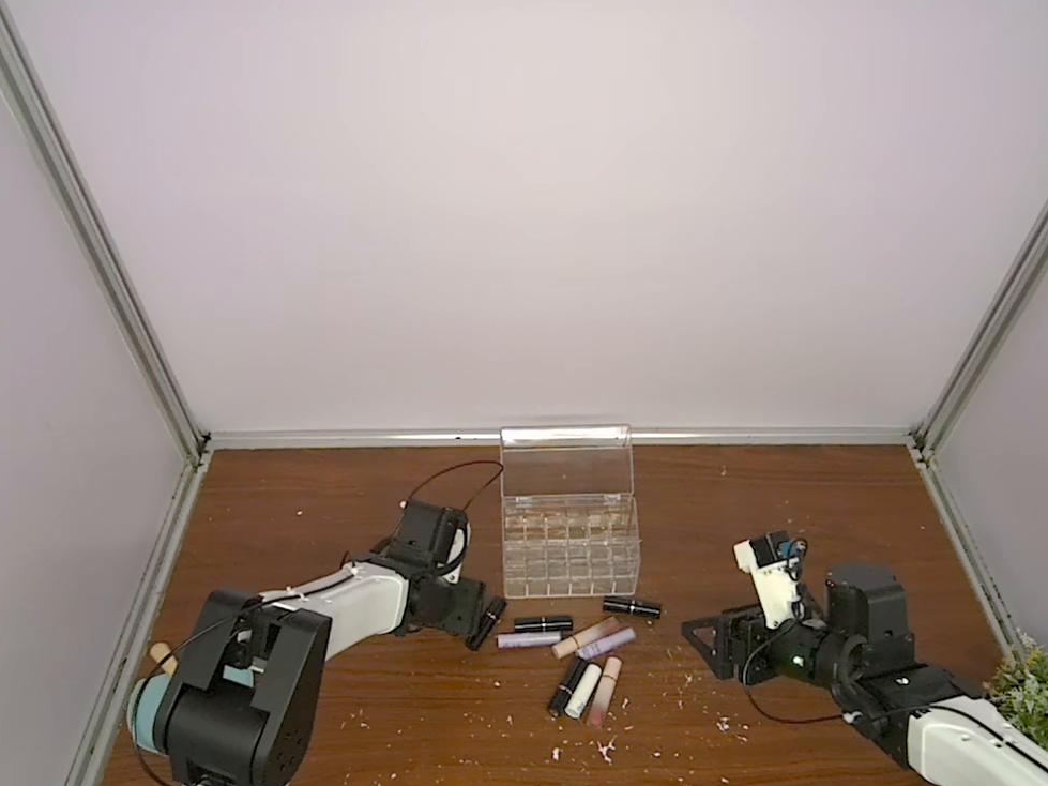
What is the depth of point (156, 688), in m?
0.97
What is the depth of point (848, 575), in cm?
68.4
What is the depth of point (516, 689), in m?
0.97
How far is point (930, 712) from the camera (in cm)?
59.2
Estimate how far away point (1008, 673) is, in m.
0.80
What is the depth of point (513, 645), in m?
0.99
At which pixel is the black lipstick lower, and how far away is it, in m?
(575, 666), 0.970 m
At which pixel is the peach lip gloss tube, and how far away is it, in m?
(565, 647), 0.982 m
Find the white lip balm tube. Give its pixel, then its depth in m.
(587, 680), 0.954 m
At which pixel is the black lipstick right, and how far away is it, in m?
(612, 602), 1.032 m
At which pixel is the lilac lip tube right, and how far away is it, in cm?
(619, 638), 99.3 cm
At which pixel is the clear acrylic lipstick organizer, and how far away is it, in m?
(570, 512), 1.080 m
